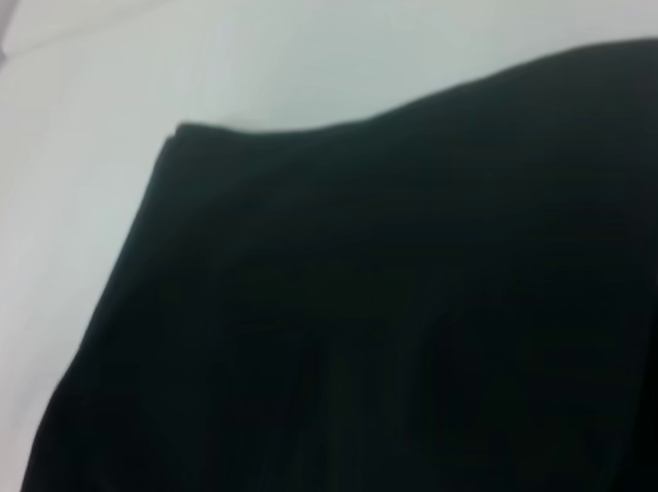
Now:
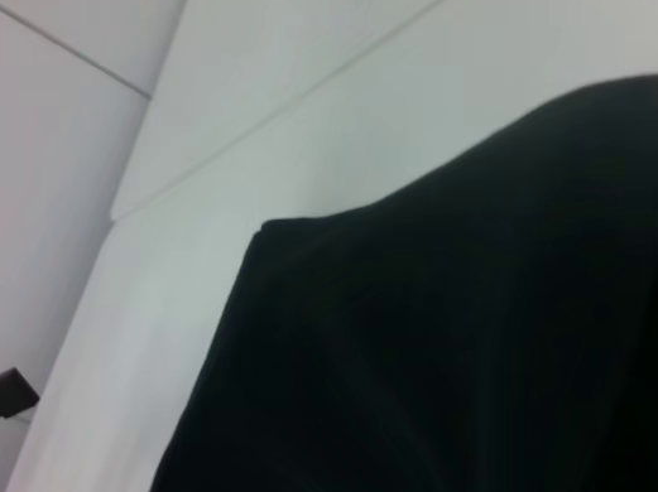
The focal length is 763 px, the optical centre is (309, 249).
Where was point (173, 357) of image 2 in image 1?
[86, 268]
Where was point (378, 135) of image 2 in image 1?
[374, 56]
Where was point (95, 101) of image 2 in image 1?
out of view
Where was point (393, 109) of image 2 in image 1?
[397, 26]
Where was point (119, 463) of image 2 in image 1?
[13, 379]
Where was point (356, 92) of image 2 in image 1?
out of view
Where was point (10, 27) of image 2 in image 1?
out of view
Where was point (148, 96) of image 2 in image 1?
out of view
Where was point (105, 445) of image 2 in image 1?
out of view
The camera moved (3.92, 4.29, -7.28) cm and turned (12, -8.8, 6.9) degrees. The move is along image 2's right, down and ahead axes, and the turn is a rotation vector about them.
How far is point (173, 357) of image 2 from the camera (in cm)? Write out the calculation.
Match in image 1: (86, 268)
Lens distortion: small
Corrected for the turn = (86, 268) rotated by (-12, 8.8, -6.9) degrees = (217, 448)
Disparity in y = 448 - 357 = 91 px
Pixels from centre = 448 - 249 = 199 px
Depth = (focal length * move down - pixels from centre * move ahead) / disparity = (763 * 4.29 - 199 * (-7.28)) / 91 = (3273.27 - (-1448.72)) / 91 = 4721.99 / 91 = 51.9 cm
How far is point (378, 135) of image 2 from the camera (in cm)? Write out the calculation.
Match in image 1: (374, 56)
Lens distortion: small
Corrected for the turn = (374, 56) rotated by (-12, 8.8, -6.9) degrees = (477, 204)
Disparity in x = 477 - 378 = 99 px
Pixels from centre = 477 - 309 = 168 px
Depth = (focal length * move right - pixels from centre * move ahead) / disparity = (763 * 3.92 - 168 * (-7.28)) / 99 = (2990.96 - (-1223.04)) / 99 = 4214 / 99 = 42.6 cm
